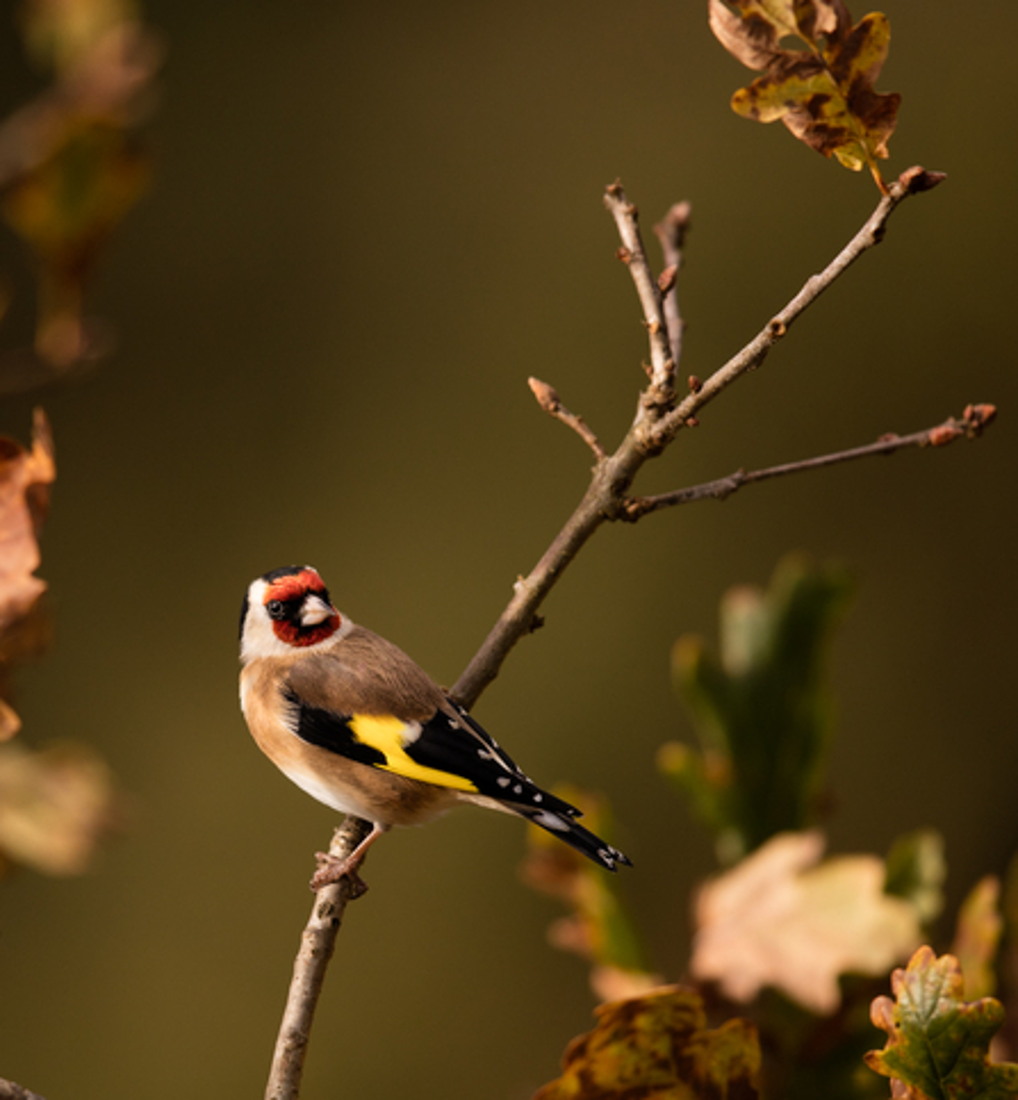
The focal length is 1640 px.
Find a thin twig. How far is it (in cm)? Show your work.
Location: (561, 552)
Endpoints: (267, 1098), (909, 169)
Span in the image = √((909 - 267)² + (1098 - 169)²) = 1129 px
Physical span ≈ 28.1 cm
Distance from the camera = focal length · physical span / span in the image = 1640 · 28.1 / 1129 = 40.8 cm
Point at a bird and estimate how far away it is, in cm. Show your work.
Location: (372, 725)
Endpoints: (240, 625), (613, 866)
Span in the image = √((613 - 240)² + (866 - 625)²) = 444 px
Physical span ≈ 13.4 cm
Distance from the camera = focal length · physical span / span in the image = 1640 · 13.4 / 444 = 49.5 cm
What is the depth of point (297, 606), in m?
0.493
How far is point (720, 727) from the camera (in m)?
0.471
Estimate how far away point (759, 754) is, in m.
0.468
